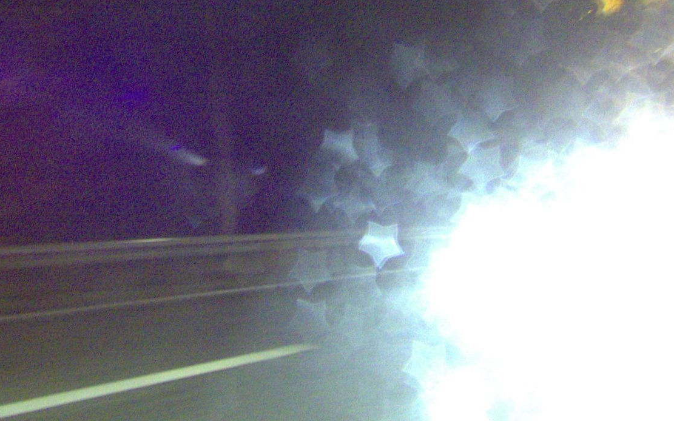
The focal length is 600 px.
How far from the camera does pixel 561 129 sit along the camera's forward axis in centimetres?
5164

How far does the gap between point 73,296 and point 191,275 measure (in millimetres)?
2741

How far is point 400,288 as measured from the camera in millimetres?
9852

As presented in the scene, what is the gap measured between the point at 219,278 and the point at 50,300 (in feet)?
10.0

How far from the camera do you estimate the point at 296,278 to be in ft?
34.4

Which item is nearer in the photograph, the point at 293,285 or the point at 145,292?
the point at 145,292

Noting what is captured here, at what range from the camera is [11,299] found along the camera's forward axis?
26.7 feet

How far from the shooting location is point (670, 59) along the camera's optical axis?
27.7m

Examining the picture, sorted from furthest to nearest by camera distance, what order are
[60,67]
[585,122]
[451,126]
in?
[585,122]
[451,126]
[60,67]

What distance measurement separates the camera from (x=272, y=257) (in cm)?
1352

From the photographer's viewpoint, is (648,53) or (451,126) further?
(451,126)

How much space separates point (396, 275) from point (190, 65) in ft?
58.8

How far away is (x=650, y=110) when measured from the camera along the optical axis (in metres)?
33.7

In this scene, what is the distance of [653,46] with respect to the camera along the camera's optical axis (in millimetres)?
30451

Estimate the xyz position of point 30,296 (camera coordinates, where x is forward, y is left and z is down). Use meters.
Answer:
(8.62, 4.47, 1.21)

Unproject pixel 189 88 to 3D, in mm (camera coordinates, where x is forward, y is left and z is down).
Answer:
(27101, 6764, -5363)

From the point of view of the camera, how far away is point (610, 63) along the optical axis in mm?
31692

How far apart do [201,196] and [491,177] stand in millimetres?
11893

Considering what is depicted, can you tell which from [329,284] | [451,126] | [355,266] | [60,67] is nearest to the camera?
[329,284]

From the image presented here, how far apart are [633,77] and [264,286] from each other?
27739 millimetres

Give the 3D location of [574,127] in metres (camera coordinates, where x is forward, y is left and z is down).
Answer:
(59.43, -22.99, -7.78)

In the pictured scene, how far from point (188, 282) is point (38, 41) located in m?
4.69

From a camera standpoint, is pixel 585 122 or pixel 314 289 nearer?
pixel 314 289
